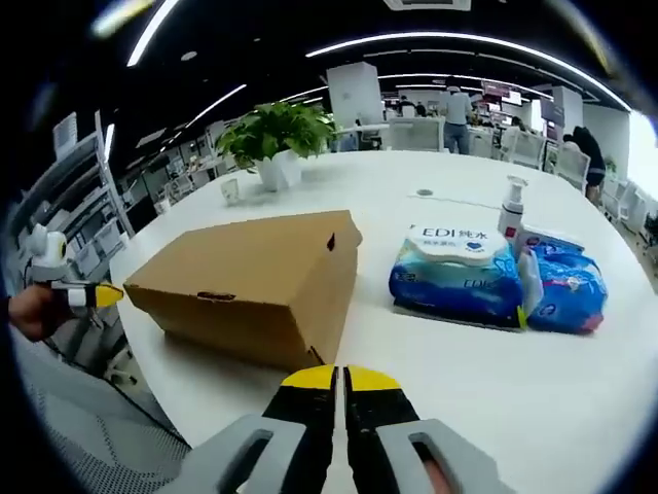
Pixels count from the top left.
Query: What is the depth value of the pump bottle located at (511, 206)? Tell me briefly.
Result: Depth: 20.0 cm.
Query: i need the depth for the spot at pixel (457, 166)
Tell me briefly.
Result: Roughly 64.2 cm from the viewpoint.
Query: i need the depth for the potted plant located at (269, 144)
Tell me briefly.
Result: About 49.3 cm.
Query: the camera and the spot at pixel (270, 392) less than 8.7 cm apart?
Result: no
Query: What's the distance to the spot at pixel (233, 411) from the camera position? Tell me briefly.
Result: 15.8 cm from the camera.
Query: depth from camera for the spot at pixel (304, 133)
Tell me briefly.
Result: 57.0 cm.
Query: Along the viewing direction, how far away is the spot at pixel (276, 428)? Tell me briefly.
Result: 5.4 cm.
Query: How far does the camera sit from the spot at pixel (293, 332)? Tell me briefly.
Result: Estimated at 13.7 cm.
